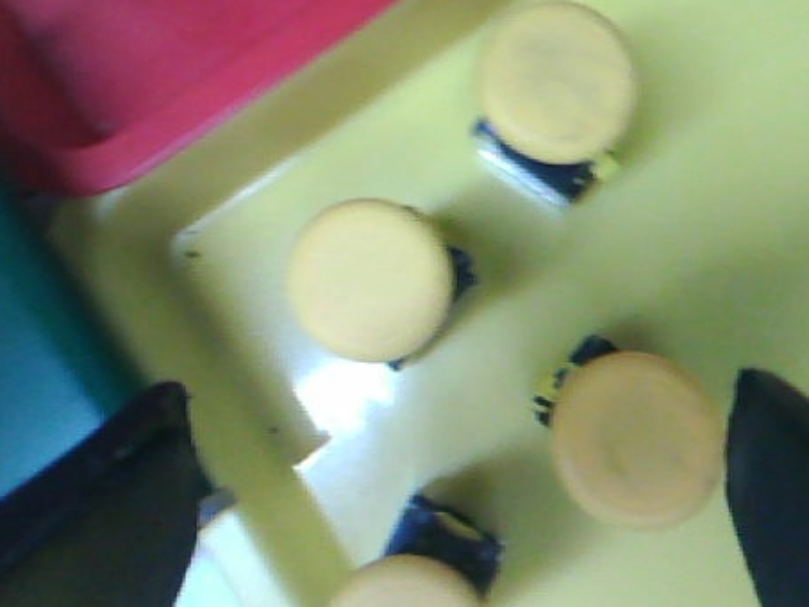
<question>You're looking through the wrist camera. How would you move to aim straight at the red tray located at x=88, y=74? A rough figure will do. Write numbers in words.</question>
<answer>left five inches, up zero inches</answer>
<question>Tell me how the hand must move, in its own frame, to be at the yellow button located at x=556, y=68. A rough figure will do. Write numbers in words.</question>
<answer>right one inch, up one inch, forward four inches</answer>
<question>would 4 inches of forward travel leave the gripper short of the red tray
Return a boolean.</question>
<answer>true</answer>
